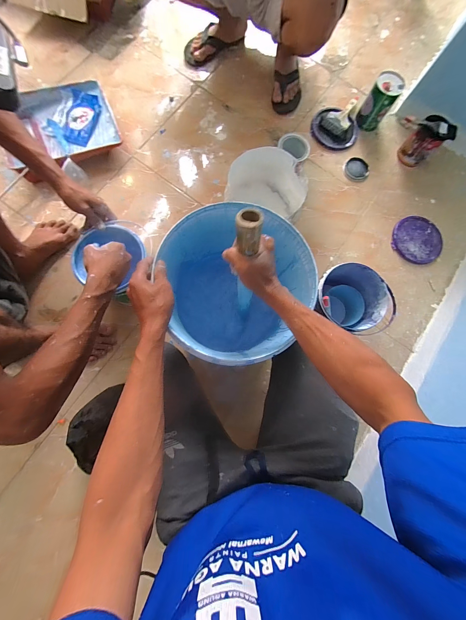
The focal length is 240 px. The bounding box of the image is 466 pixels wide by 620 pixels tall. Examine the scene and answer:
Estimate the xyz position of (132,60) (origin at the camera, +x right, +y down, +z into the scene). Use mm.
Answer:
(-388, -968, 917)

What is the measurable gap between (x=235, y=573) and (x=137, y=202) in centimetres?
92.2

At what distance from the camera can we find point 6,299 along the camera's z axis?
22.79 inches

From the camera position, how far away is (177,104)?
900 millimetres

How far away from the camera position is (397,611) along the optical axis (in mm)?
154

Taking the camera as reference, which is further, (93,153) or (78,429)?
(93,153)

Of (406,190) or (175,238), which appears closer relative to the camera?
(175,238)

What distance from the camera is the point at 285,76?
89.9 centimetres

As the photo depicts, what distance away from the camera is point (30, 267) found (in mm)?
713

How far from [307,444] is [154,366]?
1.090ft

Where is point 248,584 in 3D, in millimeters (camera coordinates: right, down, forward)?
(14, 254, 218)

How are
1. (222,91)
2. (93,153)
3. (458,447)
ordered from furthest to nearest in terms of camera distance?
(222,91)
(93,153)
(458,447)

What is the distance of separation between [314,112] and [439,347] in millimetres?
969

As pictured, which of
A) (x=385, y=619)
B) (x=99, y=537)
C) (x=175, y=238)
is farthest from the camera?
(x=175, y=238)

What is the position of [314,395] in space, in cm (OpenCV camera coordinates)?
(16.6, 17.3, 47.8)

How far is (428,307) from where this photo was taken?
839 mm

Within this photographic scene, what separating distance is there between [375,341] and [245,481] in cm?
62.2

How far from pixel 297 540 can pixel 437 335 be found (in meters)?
0.806

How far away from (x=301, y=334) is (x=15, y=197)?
1.015 meters

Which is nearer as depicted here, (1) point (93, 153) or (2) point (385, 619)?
(2) point (385, 619)

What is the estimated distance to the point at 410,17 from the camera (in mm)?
1031

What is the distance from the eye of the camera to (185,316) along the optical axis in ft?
2.176

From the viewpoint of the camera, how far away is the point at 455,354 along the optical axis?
0.707 metres
